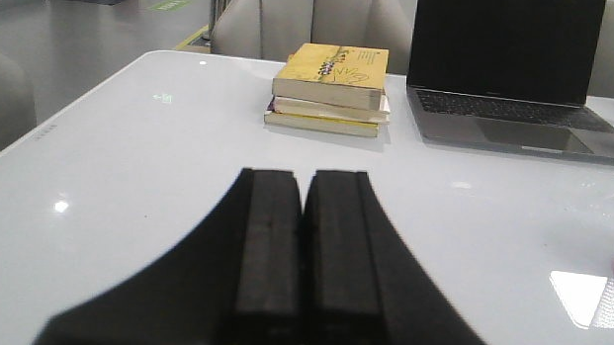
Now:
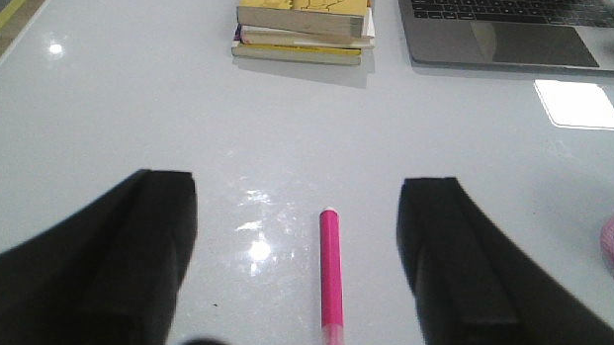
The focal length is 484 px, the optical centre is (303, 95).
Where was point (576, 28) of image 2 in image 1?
[570, 129]
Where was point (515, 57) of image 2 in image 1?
[517, 142]
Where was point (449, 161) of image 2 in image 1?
[464, 207]
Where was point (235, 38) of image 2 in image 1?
[268, 108]
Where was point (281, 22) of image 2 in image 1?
[310, 93]
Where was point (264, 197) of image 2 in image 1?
hidden
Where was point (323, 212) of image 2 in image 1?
hidden
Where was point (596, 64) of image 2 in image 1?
[591, 152]
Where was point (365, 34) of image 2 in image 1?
[382, 109]
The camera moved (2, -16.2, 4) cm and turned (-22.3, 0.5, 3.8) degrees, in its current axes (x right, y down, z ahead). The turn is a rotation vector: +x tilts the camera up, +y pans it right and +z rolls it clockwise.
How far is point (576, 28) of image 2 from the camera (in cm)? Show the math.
Same point in image 1: (570, 129)
Lens distortion: small
Without the rotation = (570, 129) rotated by (22.3, -0.5, -3.8) degrees = (575, -84)
Parallax in y = -84 - 28 = -112 px
Pixels from centre = -84 - 95 = -179 px
Depth = (focal length * move down - pixels from centre * move ahead) / parallax = (484 * (-16.2) - (-179) * 4) / (-112) = (-7840.8 - (-716)) / (-112) = -7124.8 / (-112) = 63.6 cm
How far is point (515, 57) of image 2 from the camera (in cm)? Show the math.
Same point in image 1: (517, 142)
Lens distortion: small
Without the rotation = (517, 142) rotated by (22.3, -0.5, -3.8) degrees = (518, -66)
Parallax in y = -66 - 57 = -123 px
Pixels from centre = -66 - 95 = -161 px
Depth = (focal length * move down - pixels from centre * move ahead) / parallax = (484 * (-16.2) - (-161) * 4) / (-123) = (-7840.8 - (-644)) / (-123) = -7196.8 / (-123) = 58.5 cm
